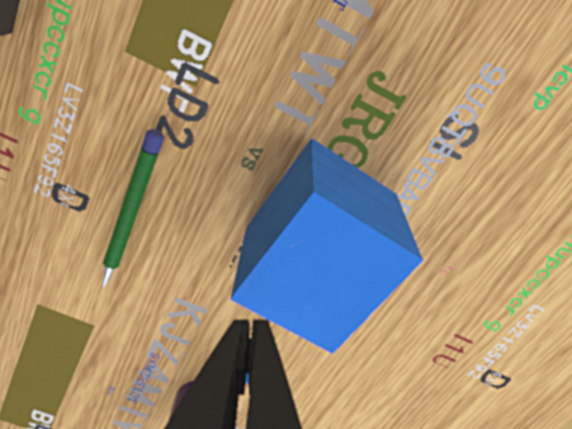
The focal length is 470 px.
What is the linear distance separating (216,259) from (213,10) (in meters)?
0.115

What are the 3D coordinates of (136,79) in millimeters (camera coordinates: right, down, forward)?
(-62, -56, 191)

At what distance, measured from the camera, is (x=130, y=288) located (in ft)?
0.798

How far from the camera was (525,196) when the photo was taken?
21.0 cm

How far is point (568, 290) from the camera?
0.235 meters

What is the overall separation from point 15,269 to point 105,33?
5.17 inches

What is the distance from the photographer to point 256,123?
19.8 centimetres

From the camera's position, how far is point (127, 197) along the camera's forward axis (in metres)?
0.210

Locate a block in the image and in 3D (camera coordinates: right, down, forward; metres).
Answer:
(324, 249), at (0.013, 0.012, 0.164)

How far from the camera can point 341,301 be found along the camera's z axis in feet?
0.575

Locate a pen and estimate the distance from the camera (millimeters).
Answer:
(132, 201), 210 millimeters

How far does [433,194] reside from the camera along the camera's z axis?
0.695ft

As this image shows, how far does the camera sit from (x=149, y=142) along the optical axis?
0.196 m

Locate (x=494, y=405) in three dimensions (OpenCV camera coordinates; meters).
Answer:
(0.122, 0.111, 0.276)
